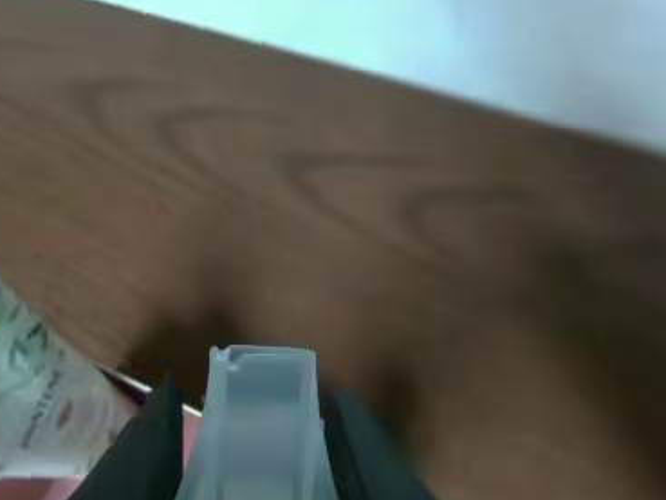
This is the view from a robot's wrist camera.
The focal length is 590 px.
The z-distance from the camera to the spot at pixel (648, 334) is 39.0 cm.
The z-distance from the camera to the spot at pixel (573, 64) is 39.2 cm.
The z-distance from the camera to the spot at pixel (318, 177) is 43.5 cm.
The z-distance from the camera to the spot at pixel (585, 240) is 41.5 cm.
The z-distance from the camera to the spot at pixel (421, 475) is 35.6 cm.
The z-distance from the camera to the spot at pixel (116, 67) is 48.1 cm.
